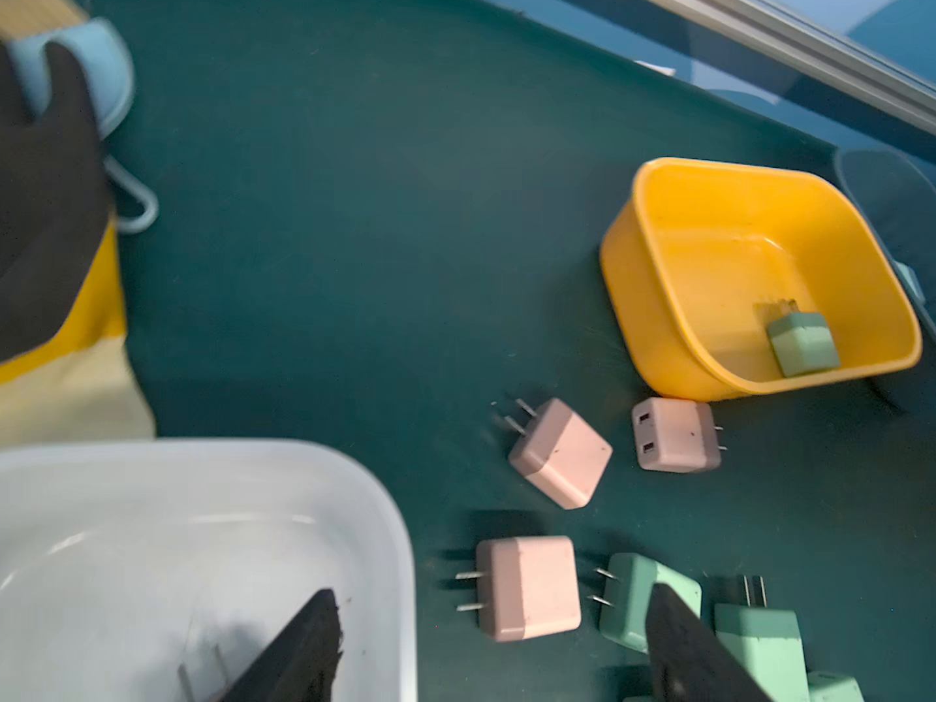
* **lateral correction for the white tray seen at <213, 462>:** left by 98 millimetres
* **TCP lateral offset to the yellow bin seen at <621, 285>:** right by 85 millimetres
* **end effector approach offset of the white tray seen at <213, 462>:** 56 millimetres
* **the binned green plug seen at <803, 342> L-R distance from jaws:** right by 233 millimetres
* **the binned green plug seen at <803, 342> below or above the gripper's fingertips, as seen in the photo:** above
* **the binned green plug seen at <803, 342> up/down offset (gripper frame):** down by 66 millimetres
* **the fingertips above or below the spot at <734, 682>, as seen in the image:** above
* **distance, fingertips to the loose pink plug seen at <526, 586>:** 123 millimetres
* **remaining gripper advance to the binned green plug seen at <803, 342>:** 229 millimetres
